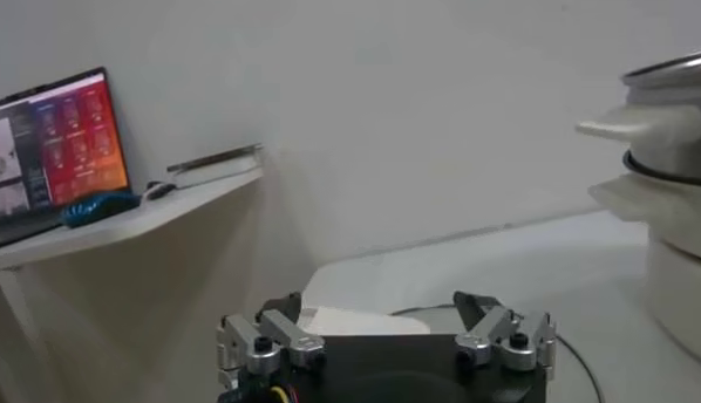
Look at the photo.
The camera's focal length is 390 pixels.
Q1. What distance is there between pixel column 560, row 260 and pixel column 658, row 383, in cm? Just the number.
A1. 23.1

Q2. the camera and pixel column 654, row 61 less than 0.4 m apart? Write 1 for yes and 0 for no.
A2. 0

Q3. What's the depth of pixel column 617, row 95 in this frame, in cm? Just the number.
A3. 59.0

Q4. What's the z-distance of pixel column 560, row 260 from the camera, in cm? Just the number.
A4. 50.0

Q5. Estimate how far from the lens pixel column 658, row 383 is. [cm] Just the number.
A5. 28.1

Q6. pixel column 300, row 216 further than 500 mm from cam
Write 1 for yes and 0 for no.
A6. 1

